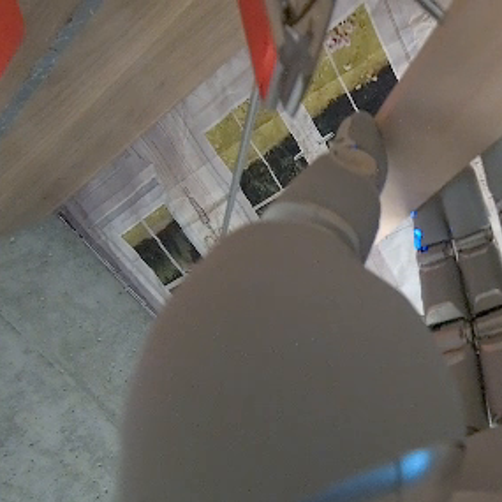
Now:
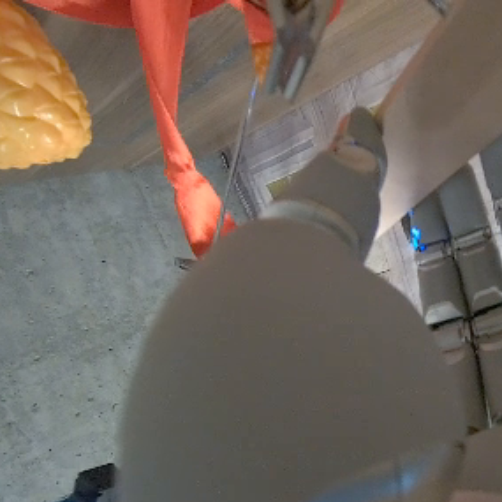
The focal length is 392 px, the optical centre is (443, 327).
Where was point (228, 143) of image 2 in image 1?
[62, 201]
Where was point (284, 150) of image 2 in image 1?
[128, 195]
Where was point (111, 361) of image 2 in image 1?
out of view
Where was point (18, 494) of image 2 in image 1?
out of view
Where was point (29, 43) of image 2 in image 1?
out of view
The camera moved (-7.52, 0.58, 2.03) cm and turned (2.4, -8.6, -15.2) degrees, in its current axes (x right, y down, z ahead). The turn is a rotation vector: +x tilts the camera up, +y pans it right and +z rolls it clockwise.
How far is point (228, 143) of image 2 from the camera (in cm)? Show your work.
Same point in image 1: (62, 201)
Lens distortion: small, but non-square pixels can throw off triangulation
Estimated depth ~ 87.2 cm
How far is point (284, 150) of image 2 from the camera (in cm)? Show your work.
Same point in image 1: (128, 195)
Lens distortion: small, but non-square pixels can throw off triangulation
Estimated depth ~ 83.4 cm
